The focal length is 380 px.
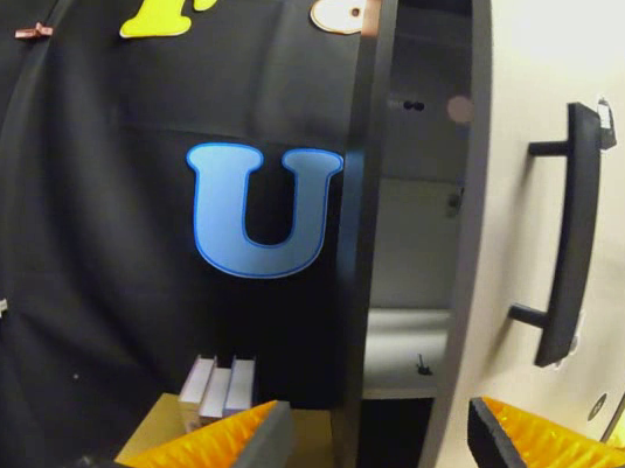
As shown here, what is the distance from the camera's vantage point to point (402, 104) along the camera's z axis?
0.580m

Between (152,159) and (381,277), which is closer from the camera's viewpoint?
(381,277)

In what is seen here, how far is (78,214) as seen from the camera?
0.705 metres

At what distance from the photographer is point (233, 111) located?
2.374 ft

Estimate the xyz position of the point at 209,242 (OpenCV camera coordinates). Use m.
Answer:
(-0.211, 0.019, 0.745)

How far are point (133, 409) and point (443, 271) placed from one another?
822mm

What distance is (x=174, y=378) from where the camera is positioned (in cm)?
76.9

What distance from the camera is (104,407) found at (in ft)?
2.490

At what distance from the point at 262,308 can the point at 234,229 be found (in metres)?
0.196

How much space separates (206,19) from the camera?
2.265 feet

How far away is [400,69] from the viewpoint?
57.2 centimetres

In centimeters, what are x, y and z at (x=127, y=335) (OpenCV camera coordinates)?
(-42.7, 25.6, 74.8)

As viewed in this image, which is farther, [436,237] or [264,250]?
[264,250]

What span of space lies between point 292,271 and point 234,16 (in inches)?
25.88

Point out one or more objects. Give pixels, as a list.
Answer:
- cabinet door (534, 190)

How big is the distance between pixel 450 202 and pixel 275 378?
0.574 metres

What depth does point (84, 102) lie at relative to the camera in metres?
0.676
